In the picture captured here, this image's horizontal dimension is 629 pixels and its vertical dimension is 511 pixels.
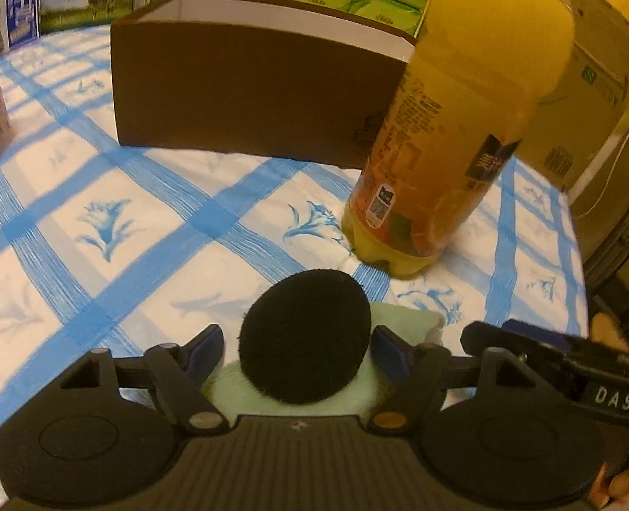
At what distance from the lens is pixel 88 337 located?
13.9cm

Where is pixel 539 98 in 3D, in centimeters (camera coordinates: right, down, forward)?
(13.0, -8.9, 12.9)

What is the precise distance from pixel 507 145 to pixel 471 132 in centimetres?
2.7

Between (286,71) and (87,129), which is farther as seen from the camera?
(87,129)

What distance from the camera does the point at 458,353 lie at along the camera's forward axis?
0.204 meters

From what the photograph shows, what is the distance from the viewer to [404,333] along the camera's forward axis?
0.153 meters

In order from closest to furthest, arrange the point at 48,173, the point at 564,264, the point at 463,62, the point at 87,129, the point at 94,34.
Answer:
the point at 463,62 < the point at 48,173 < the point at 87,129 < the point at 564,264 < the point at 94,34

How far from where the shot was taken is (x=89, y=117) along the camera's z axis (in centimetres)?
24.7

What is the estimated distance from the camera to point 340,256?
0.230 m

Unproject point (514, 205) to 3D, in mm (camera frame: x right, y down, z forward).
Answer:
(279, -69, 371)

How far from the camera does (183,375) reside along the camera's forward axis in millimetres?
75

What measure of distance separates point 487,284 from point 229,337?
22.4cm

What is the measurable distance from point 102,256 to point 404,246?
20.3cm

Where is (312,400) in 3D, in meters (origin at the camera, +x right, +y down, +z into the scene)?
(-0.001, 0.066, 0.132)

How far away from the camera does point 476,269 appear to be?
26.5cm

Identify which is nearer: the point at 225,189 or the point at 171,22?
the point at 171,22

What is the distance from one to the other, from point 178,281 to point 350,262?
121 millimetres

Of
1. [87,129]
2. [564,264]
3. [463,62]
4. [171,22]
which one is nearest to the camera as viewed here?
[463,62]

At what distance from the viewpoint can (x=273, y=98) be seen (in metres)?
0.226

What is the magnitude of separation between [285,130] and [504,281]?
0.248m

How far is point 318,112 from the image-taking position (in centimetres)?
24.3

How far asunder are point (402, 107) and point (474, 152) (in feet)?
0.162

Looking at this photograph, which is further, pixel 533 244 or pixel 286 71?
pixel 533 244
